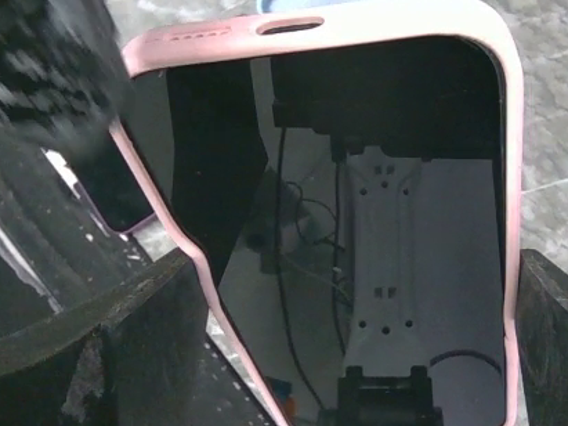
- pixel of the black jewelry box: Black jewelry box not visible.
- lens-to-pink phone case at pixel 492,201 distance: 10.9 centimeters.
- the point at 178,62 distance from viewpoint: 10.2 centimeters.
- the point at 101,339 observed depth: 9.7 centimeters.
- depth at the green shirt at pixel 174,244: No green shirt in this image.
